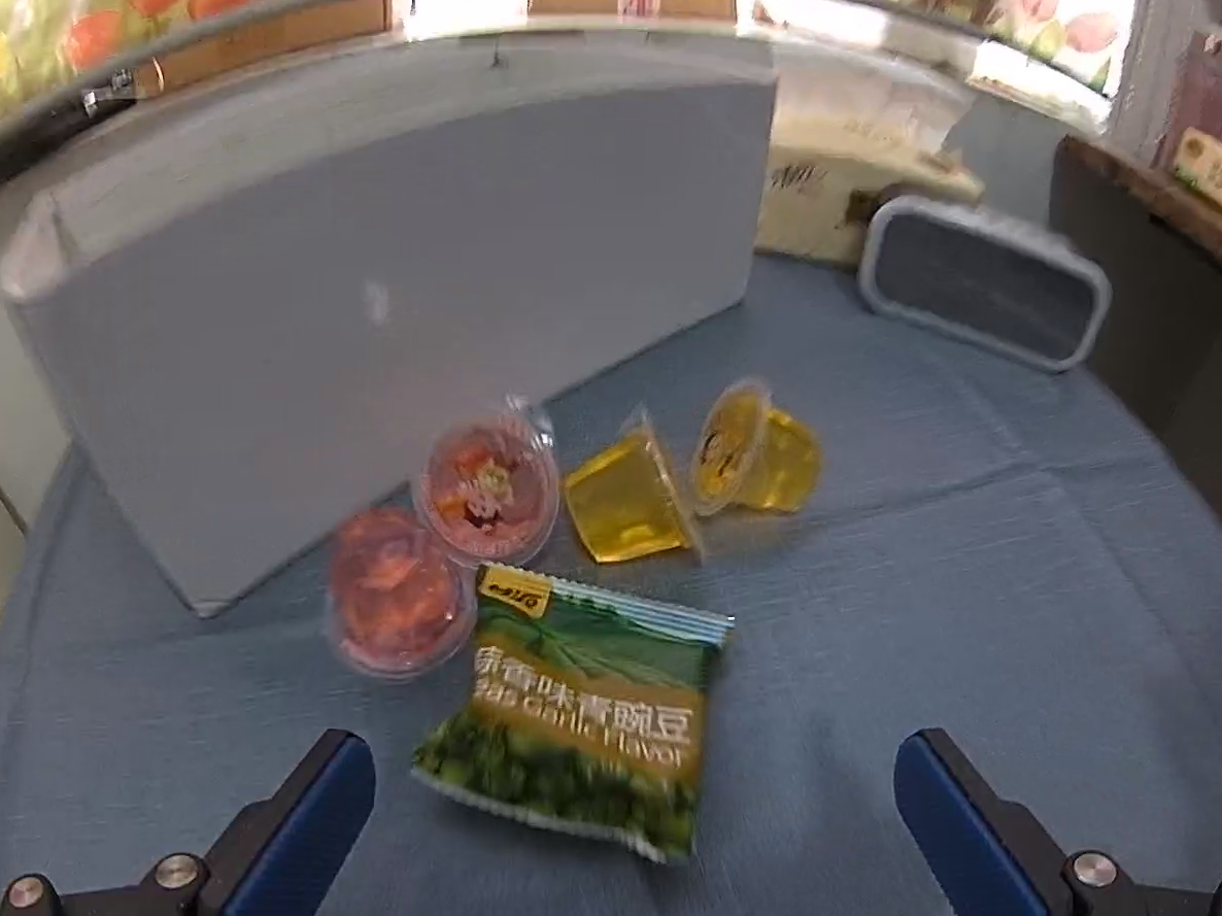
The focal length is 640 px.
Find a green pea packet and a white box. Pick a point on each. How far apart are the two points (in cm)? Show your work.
Green pea packet: pixel (584, 731), depth: about 13.7 cm
White box: pixel (404, 272), depth: about 15.9 cm
Offset in the image plane: about 13.1 cm
Depth offset = 15.9 - 13.7 = 2.2 cm
Straight-line distance = sqrt(offset in the image plane^2 + depth offset^2) = sqrt(13.1^2 + 2.2^2) = 13.3 cm
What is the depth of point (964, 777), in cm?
8.9
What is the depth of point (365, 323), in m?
0.159
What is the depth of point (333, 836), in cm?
8.9
